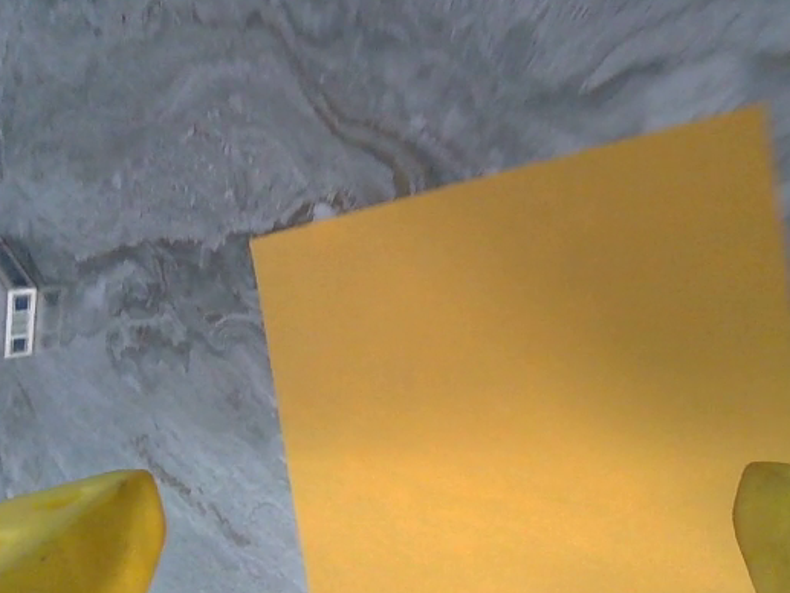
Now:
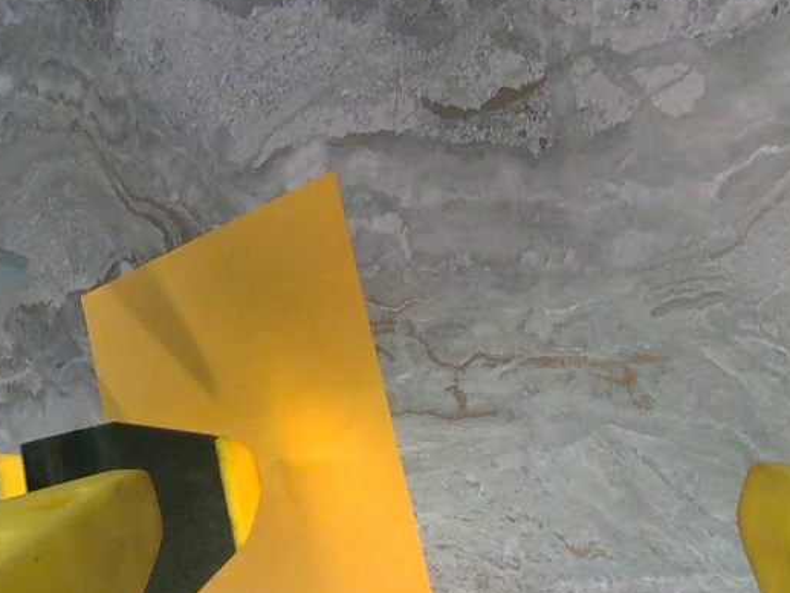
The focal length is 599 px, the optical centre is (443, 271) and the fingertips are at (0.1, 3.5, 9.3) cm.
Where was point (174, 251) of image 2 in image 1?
[410, 199]
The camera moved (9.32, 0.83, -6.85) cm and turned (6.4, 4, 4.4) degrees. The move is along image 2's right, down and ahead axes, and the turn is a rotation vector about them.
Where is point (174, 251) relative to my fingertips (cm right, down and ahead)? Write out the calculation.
In image 1: (410, 199)
Lens distortion: small
With the camera's turn undone = (410, 199) rotated by (-6.4, -4, -4.4) degrees = (365, 270)
Shift in x = 365 - 174 = 191 px
Pixels from centre = 365 - 443 = -78 px
Depth = (focal length · move right - pixels from centre · move ahead) / shift = (599 · 9.32 - (-78) · (-6.85)) / 191 = (5582.68 - 534.3) / 191 = 5048.38 / 191 = 26.4 cm
Right of the camera = (x - centre x) · depth / focal length = (174 - 443) · 26.4 / 599 = -11.9 cm
Down from the camera = (y - centre y) · depth / focal length = (251 - 271) · 26.4 / 599 = -0.9 cm
From the fingertips = (right, down, depth) - fingertips = (-11.9, -0.9, 26.4) - (0.1, 3.5, 9.3) = (-12.0, -4.4, 17.1) cm
If I closed now, would that point be between the fingertips? no
